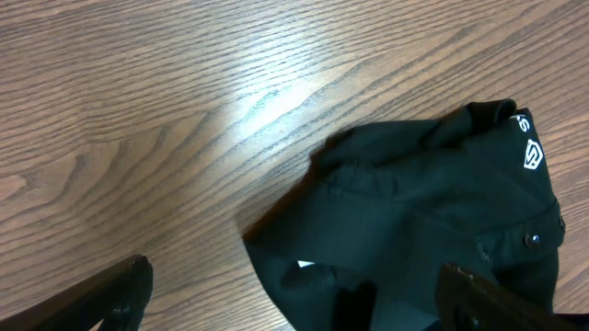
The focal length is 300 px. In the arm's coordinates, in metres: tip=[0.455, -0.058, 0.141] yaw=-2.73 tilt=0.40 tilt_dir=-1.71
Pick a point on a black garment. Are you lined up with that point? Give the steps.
Black garment: at (430, 197)
Going straight down, the gripper lands at: (254, 186)
Error right in the image ~ 0.146 m
Error up in the image ~ -0.010 m
Image right, in the arm's axes = (cos(yaw), sin(yaw)) = (cos(-2.73), sin(-2.73)) = (-0.916, -0.400)
Image up, in the arm's axes = (-sin(yaw), cos(yaw)) = (0.400, -0.916)
Move = error right * image right + error up * image up = 0.146 * (-0.916, -0.400) + (-0.010) * (0.400, -0.916) = (-0.138, -0.049) m
Goal = tip + move = (0.455, -0.058) + (-0.138, -0.049) = (0.317, -0.107) m
Distance to move = sqrt((-0.138)**2 + (-0.049)**2) = 0.146 m
Lined up (within 0.02 m)? 0.146 >= 0.02, so no
